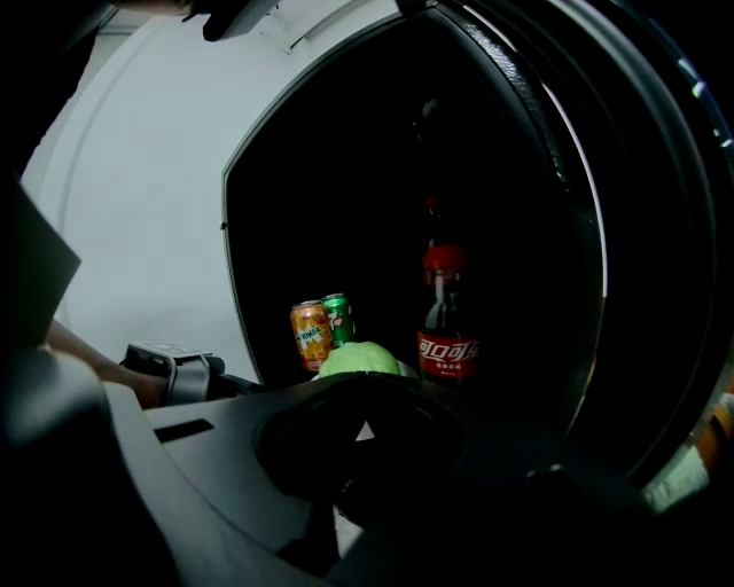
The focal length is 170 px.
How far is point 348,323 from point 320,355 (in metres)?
0.081

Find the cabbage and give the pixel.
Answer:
[359, 361]

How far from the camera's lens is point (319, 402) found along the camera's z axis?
6.7cm

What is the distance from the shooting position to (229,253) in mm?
213

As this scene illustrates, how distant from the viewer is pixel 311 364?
0.852 feet

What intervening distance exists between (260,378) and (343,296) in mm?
201

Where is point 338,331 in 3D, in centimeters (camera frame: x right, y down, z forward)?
(-5.4, 7.6, 31.1)

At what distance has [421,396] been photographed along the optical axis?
7.0 centimetres

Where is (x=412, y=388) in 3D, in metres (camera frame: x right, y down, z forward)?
(0.022, 0.049, 0.079)

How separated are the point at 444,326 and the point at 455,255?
0.168 ft

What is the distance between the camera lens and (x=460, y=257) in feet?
0.378

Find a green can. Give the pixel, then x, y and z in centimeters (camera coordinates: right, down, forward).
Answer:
[337, 319], at (-5.5, 5.2, 31.1)

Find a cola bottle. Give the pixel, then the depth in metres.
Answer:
[445,333], 0.113 metres

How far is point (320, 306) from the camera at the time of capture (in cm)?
27.5

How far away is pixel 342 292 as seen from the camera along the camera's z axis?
34.2cm

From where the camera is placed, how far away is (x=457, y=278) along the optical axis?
11.8cm

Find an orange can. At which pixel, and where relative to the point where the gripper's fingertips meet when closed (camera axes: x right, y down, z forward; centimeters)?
[309, 333], offset (-8.4, 1.3, 15.0)

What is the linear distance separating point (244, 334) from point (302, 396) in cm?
22.9
